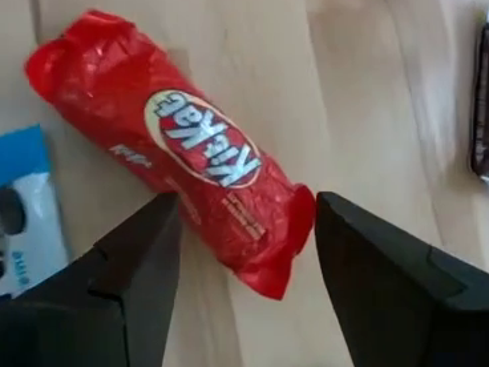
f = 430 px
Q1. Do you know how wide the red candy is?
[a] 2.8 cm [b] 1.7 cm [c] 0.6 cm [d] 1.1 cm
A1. a

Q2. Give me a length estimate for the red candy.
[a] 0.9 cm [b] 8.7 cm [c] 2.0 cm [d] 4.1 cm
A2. b

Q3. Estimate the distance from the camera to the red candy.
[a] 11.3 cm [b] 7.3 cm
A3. a

